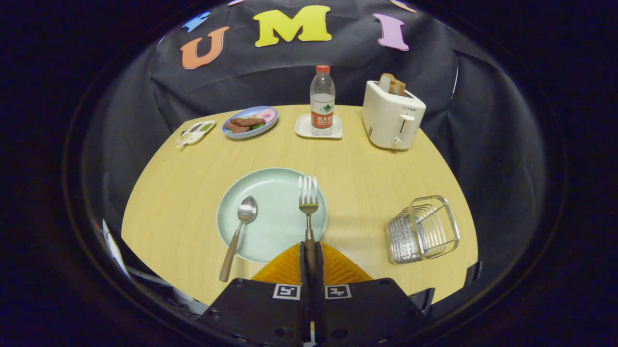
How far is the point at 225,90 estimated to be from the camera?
22.88 inches

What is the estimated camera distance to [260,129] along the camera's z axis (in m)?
0.434

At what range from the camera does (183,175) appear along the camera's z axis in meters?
0.350

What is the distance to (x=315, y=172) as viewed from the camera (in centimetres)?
35.2

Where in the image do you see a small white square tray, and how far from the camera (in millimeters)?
(303, 127), 470 millimeters

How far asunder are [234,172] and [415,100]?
50.6cm

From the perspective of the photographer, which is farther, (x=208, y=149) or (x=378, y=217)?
(x=208, y=149)

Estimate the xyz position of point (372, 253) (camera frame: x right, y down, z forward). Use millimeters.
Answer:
(100, 151, 221)

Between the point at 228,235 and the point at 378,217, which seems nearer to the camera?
the point at 228,235

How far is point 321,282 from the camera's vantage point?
0.073 m

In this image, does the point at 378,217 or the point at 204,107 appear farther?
the point at 204,107

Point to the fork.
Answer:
[308, 203]

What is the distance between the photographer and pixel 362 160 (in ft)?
1.218

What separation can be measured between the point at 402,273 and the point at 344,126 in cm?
48.9

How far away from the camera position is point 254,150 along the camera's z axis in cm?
41.2

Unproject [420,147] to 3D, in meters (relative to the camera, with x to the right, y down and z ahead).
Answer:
(0.339, -0.108, 0.400)

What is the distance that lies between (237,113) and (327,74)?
1.341 feet

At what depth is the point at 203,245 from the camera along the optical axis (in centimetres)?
22.3

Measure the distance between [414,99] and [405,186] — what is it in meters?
0.258
